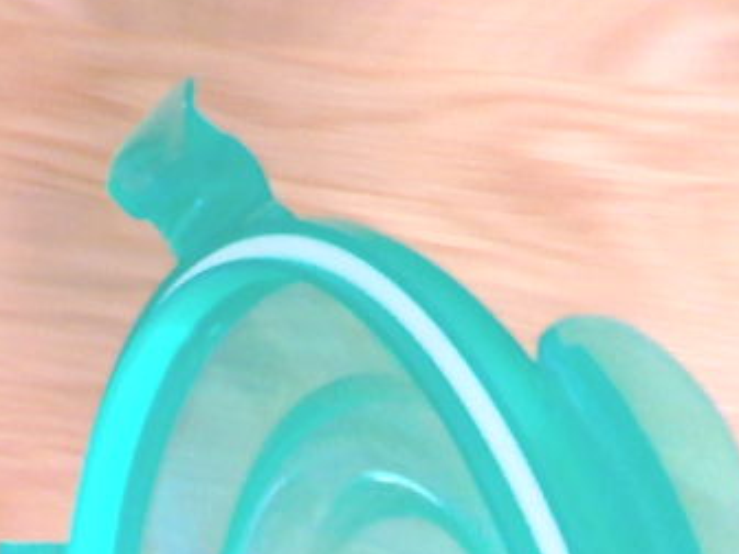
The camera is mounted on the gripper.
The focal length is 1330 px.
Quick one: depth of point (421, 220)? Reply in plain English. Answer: Its depth is about 34.6 centimetres.
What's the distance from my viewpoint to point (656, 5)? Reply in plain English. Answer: 33.1 centimetres.
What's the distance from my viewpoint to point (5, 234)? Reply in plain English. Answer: About 38.7 centimetres from the camera.
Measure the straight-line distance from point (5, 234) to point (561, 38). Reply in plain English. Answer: 16.9 centimetres or so.
